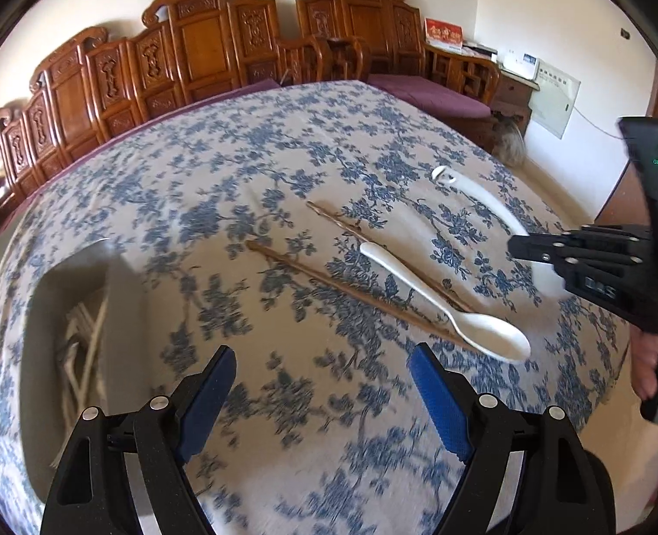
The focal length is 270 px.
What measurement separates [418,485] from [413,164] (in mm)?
329

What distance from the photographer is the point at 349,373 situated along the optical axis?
6.24 inches

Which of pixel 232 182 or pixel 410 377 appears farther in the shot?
pixel 232 182

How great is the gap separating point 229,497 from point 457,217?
0.996 ft

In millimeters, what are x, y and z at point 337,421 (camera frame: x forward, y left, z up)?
(140, -5, -91)

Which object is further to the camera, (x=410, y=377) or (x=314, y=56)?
(x=314, y=56)

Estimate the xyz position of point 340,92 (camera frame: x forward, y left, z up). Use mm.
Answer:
(516, -27, 403)

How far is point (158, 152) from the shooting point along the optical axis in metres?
0.37

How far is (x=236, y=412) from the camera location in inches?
5.55

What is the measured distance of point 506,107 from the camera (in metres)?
1.02

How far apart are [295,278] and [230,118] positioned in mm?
410

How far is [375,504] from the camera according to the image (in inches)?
4.16

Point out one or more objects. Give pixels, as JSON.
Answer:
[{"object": "utensils", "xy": [88, 366]}, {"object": "metal tray", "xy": [86, 321]}]

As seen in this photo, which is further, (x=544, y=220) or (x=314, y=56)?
(x=314, y=56)

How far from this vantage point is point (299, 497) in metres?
0.11

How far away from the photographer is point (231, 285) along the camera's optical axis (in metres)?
0.20

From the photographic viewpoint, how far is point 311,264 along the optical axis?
0.694ft

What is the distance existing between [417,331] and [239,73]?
127.8 centimetres
